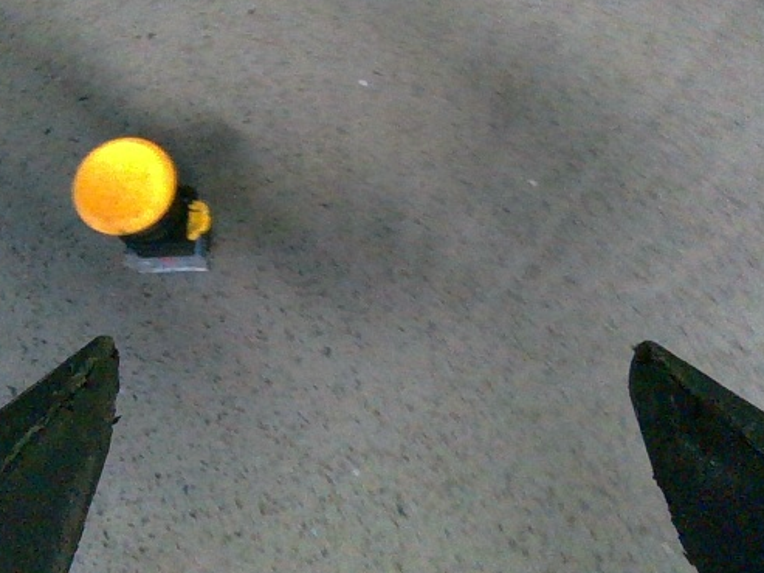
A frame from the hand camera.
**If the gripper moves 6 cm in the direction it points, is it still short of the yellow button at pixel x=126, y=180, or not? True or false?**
true

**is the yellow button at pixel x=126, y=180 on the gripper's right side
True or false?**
false

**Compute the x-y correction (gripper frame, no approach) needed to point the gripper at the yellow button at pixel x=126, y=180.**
8.2 cm to the left / 3.2 cm down

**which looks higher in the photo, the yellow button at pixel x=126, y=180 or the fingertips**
the yellow button at pixel x=126, y=180

